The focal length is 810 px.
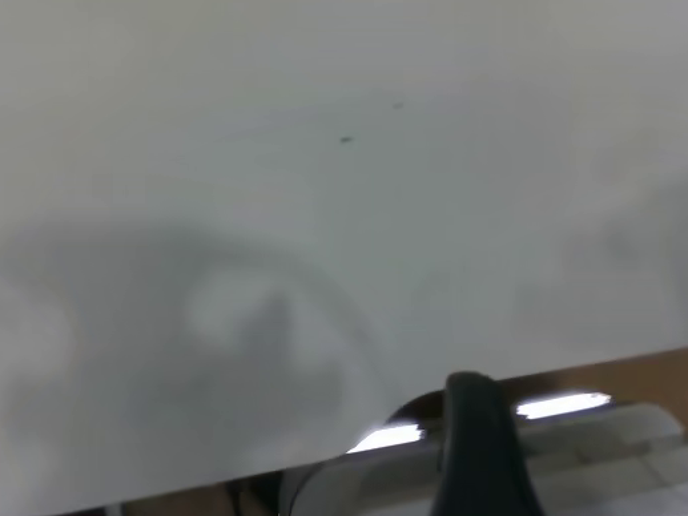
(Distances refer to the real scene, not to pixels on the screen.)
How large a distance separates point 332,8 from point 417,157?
8.6cm

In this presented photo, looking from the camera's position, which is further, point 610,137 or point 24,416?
point 610,137

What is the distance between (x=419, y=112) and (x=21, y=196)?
198 millimetres

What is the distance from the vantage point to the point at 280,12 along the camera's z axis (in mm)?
401

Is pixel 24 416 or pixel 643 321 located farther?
pixel 643 321

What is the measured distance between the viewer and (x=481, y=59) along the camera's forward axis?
1.384 feet

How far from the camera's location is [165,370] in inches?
15.47

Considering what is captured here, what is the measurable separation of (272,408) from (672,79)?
27.5 cm

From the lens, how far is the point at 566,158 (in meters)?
0.433

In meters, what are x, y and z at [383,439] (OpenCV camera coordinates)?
(0.020, 0.092, 0.417)

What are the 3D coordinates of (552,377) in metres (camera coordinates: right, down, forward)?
(0.111, 0.063, 0.438)

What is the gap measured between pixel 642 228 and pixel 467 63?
13.0 cm

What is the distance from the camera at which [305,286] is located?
0.406m

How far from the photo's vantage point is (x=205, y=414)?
1.303ft

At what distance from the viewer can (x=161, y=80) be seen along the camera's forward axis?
1.280ft

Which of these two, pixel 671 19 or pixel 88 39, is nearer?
pixel 88 39

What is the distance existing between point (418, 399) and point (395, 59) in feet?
0.572

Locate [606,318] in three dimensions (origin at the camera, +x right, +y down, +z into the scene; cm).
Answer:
(13.9, 3.2, 44.0)

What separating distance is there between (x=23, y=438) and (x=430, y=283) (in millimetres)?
210

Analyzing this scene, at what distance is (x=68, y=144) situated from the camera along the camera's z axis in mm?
382

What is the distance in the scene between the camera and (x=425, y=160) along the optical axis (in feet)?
1.370
